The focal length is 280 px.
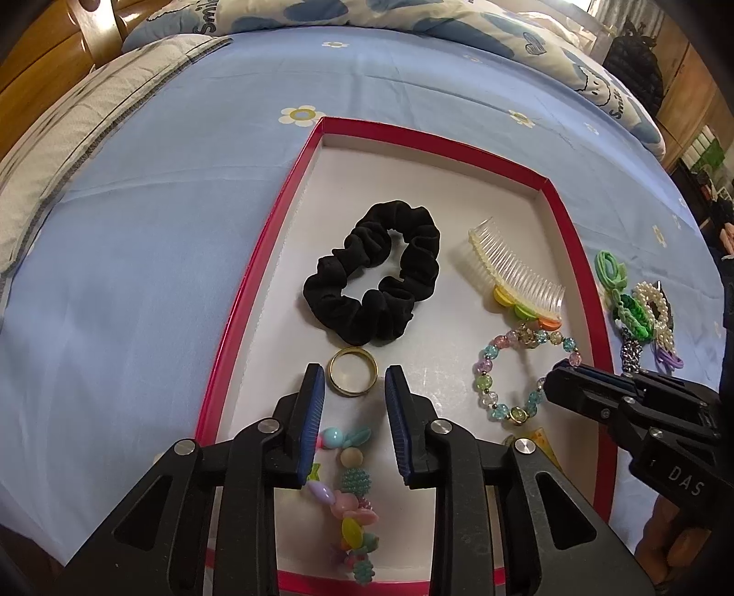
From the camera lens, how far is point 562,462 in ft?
0.374

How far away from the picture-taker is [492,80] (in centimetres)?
36.2

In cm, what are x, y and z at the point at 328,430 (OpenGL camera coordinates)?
(-1.1, -5.6, -11.4)

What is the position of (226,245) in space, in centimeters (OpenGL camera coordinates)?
(-7.7, 3.4, -15.6)

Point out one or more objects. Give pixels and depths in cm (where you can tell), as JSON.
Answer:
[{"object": "chunky bead string", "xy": [353, 482]}, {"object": "red-rimmed tray", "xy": [257, 275], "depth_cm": 12.9}, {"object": "clear comb", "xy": [519, 275]}, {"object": "black scrunchie", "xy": [330, 294], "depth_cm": 13.3}, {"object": "gold ring", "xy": [352, 370]}]

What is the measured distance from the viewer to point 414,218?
0.156 m

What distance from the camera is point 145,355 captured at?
120 millimetres

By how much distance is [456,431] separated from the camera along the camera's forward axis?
74mm

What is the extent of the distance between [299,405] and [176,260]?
0.406 feet

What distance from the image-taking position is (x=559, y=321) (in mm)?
141

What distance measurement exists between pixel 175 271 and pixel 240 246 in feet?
0.144

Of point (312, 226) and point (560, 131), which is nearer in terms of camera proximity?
point (312, 226)

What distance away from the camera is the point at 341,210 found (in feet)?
0.581

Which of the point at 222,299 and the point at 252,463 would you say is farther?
the point at 222,299

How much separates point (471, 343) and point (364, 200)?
0.376 feet

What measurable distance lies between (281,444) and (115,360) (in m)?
0.121

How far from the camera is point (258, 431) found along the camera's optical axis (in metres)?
0.075

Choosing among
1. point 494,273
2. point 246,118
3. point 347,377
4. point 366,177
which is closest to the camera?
point 347,377
